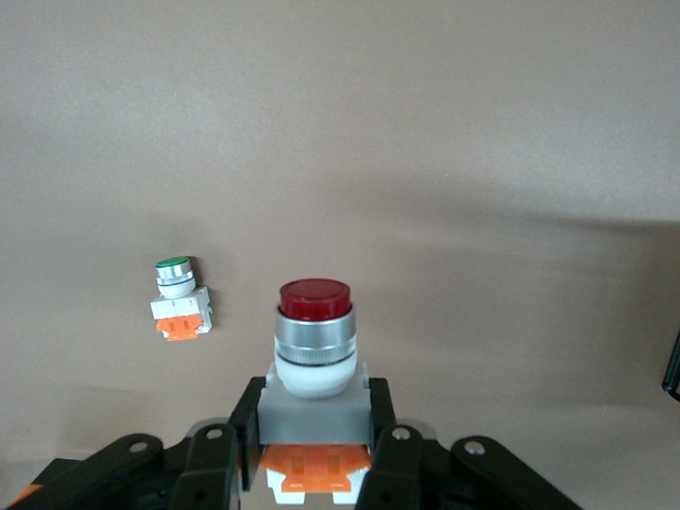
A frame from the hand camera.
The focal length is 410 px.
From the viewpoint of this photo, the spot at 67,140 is 31.6 cm away.
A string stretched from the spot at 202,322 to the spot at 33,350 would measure 16.3 cm.
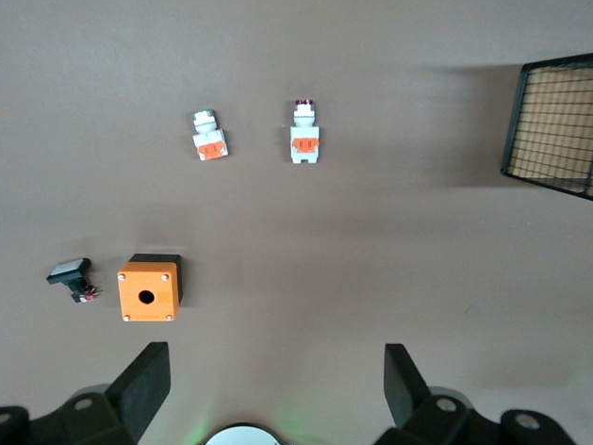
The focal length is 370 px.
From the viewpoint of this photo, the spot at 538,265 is 61.4 cm away.
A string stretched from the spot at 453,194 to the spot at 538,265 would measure 21.2 cm.
